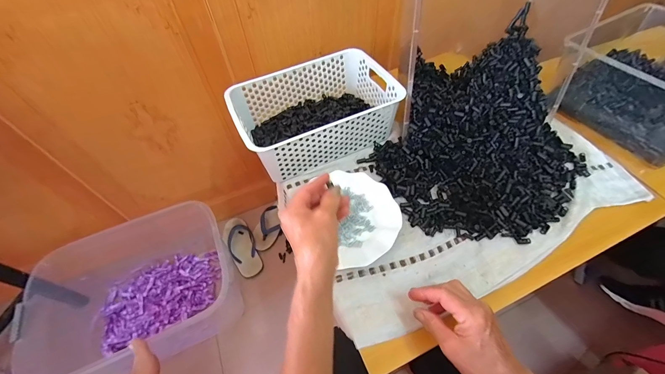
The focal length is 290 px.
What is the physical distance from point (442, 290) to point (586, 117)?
1.764 feet

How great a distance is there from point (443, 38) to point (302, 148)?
1.466 ft

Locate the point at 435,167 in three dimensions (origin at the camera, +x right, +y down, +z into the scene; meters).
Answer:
(0.192, -0.037, 0.537)

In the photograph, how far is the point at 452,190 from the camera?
524 mm

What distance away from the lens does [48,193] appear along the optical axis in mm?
779

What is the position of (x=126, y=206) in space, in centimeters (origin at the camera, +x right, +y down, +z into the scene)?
(-60.1, 5.6, 83.9)

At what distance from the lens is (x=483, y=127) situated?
0.542 meters

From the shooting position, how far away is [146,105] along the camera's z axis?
660 millimetres

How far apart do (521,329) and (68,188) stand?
1.360 m

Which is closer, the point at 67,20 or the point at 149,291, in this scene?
the point at 67,20

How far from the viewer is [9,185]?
71.4 cm

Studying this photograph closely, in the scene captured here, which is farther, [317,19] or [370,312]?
[317,19]

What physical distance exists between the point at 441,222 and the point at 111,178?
0.815m

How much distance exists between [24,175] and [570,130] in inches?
50.32

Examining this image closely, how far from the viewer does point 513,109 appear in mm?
544

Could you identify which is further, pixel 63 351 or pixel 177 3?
pixel 63 351

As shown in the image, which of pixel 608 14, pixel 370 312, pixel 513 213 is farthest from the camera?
pixel 608 14

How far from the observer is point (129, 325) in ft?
2.752

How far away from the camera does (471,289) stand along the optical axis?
43.0cm

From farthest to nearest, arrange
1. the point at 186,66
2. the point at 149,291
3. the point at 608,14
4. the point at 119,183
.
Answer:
the point at 608,14 > the point at 149,291 > the point at 119,183 > the point at 186,66

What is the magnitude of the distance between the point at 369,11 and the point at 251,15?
290mm

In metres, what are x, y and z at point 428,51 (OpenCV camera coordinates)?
(0.237, -0.333, 0.706)

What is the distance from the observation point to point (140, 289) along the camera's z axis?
89.9cm
